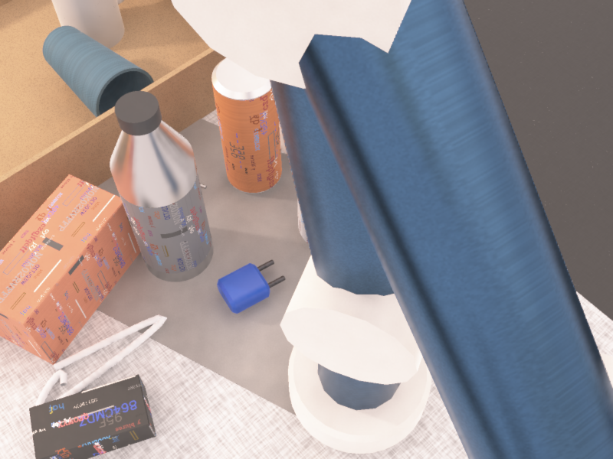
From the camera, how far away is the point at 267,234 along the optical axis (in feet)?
2.183

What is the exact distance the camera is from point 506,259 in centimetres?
24.8

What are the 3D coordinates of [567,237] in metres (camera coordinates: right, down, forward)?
(0.572, 0.018, 1.594)

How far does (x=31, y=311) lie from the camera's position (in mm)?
538

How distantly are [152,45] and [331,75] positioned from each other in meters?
0.610

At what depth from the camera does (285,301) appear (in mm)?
627

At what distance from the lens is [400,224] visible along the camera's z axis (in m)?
0.251

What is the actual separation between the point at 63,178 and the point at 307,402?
30.5 cm

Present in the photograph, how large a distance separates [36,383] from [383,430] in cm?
28.1

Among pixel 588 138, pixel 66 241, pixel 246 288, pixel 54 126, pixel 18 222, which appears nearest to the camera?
pixel 66 241

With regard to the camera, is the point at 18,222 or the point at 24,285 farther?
the point at 18,222

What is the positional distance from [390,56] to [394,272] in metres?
0.079

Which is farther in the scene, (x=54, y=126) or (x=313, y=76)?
(x=54, y=126)

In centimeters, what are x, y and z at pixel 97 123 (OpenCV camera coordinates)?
(-18.5, -9.4, 64.5)

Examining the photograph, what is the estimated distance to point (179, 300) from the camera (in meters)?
0.628

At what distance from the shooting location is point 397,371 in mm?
421

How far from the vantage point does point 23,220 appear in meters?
0.655
